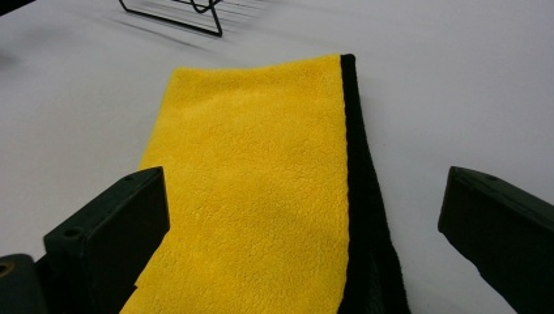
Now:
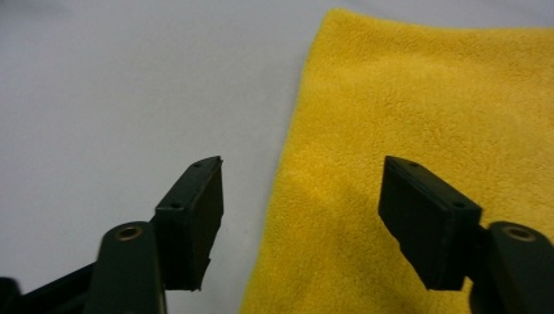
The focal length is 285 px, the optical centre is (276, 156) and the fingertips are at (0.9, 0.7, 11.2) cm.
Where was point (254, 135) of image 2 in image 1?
[124, 170]
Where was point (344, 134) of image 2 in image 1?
[176, 155]
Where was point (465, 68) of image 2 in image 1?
[271, 93]
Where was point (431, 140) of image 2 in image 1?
[236, 148]
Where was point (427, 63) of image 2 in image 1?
[246, 94]
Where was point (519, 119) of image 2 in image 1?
[298, 122]
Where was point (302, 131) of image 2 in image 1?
[146, 159]
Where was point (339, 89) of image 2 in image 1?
[178, 124]
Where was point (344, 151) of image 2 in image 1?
[174, 167]
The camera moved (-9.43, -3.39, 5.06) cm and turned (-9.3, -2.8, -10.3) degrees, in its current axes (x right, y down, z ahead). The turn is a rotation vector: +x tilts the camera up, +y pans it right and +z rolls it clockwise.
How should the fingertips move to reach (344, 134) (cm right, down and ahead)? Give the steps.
Same point in image 1: (176, 155)
Lens distortion: small
Without the rotation = (176, 155) rotated by (9.3, 2.8, 10.3) degrees = (196, 92)
Disparity in x = 196 - 344 = -148 px
Pixels from centre = 196 - 276 = -80 px
Depth = (focal length * move right - pixels from centre * move ahead) / disparity = (285 * (-9.43) - (-80) * 5.06) / (-148) = (-2687.55 - (-404.8)) / (-148) = -2282.75 / (-148) = 15.4 cm
Right of the camera = (x - centre x) * depth / focal length = (344 - 276) * 15.4 / 285 = 3.7 cm
Down from the camera = (y - centre y) * depth / focal length = (134 - 156) * 15.4 / 285 = -1.2 cm
Offset = (right, down, depth) - fingertips = (3.7, -1.2, 15.4) - (0.9, 0.7, 11.2) = (2.8, -1.9, 4.2) cm
Between the fingers? no
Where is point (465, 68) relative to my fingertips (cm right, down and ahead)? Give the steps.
Same point in image 1: (271, 93)
Lens distortion: small
Without the rotation = (271, 93) rotated by (9.3, 2.8, 10.3) degrees = (301, 44)
Disparity in x = 301 - 465 = -164 px
Pixels from centre = 301 - 276 = 25 px
Depth = (focal length * move right - pixels from centre * move ahead) / disparity = (285 * (-9.43) - 25 * 5.06) / (-164) = (-2687.55 - 126.5) / (-164) = -2814.05 / (-164) = 17.2 cm
Right of the camera ~ 11.6 cm
Down from the camera ~ -5.4 cm
Offset = (right, down, depth) - fingertips = (11.6, -5.4, 17.2) - (0.9, 0.7, 11.2) = (10.7, -6.1, 6.0) cm
Between the fingers? no
